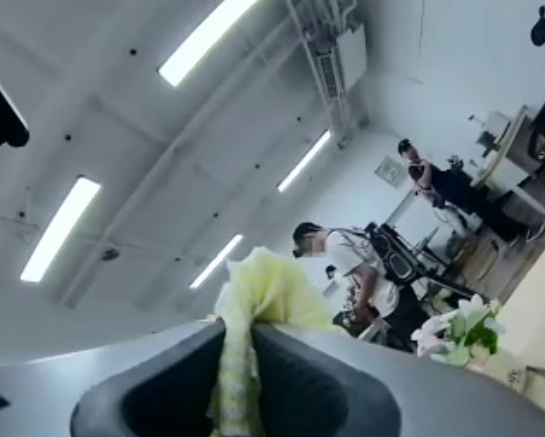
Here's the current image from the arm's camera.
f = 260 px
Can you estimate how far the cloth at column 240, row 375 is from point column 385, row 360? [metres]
0.05 metres
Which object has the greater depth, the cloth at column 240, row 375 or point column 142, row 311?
Point column 142, row 311
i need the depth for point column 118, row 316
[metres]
4.11 metres
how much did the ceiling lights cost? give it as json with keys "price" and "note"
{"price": null, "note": "can't tell the price from a photo"}
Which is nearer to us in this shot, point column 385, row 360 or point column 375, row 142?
Point column 385, row 360
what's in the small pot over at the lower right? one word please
flowers
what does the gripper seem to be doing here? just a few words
picking up a yellow cloth
